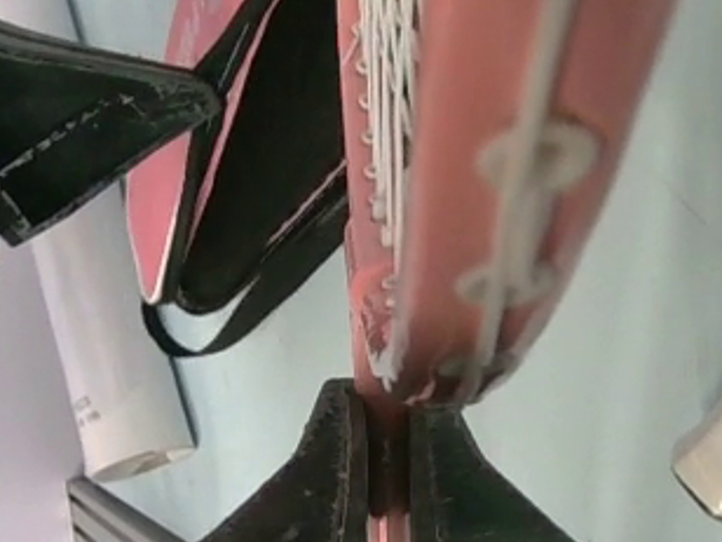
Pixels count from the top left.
**depth from camera for the spot at (x=537, y=404)
I need it in millimeters. A rough figure will do. Just the number.**
318

**State how much farther from the camera the spot at (x=167, y=252) is than the spot at (x=470, y=531). I need it in millimeters. A rough figure will do. Just the number.**
292

**How far into the scene is the spot at (x=94, y=268), counting from the camera (millimeters)? A rough figure will do. Just the number.**
593

**Nearer to camera: the spot at (x=352, y=449), or the spot at (x=148, y=376)?**
spot at (x=352, y=449)

